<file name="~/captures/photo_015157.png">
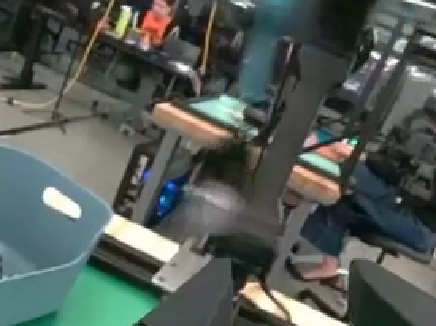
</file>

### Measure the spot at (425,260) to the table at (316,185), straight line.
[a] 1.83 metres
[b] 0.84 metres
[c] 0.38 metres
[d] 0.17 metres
b

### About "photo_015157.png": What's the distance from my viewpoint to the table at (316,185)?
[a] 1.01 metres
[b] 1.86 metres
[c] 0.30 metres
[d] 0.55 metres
b

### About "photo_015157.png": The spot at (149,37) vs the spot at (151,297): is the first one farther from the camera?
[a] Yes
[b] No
a

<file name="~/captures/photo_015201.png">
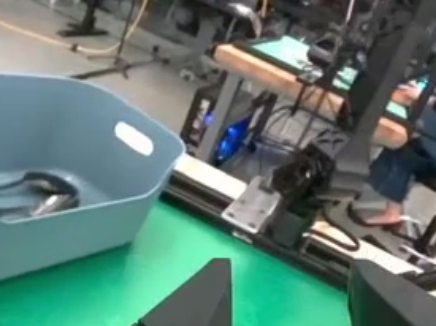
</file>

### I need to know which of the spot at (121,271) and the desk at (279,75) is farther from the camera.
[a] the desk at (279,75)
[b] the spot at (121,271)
a

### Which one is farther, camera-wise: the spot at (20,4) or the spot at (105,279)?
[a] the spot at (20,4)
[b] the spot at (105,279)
a

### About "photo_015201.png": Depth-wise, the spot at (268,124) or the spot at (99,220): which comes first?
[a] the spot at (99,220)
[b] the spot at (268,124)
a

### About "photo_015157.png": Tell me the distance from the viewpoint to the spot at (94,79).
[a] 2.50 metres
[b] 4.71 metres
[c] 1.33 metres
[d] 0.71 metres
b

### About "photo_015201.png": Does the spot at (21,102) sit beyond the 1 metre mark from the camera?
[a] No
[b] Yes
a

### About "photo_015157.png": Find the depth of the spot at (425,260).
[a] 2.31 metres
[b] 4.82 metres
a

